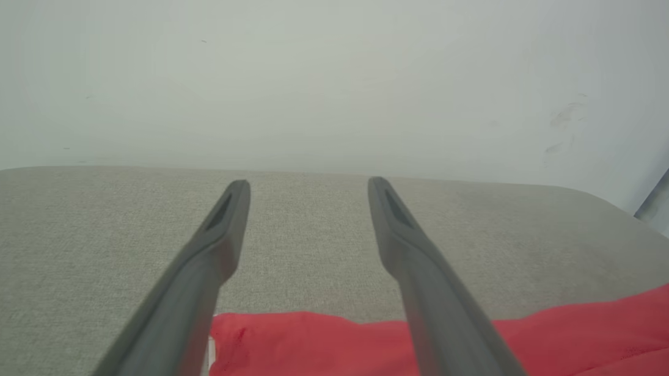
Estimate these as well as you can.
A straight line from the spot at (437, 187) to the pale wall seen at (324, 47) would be 331 mm long.
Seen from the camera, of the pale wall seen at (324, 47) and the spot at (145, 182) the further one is the pale wall seen at (324, 47).
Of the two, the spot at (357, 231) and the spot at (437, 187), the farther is the spot at (437, 187).
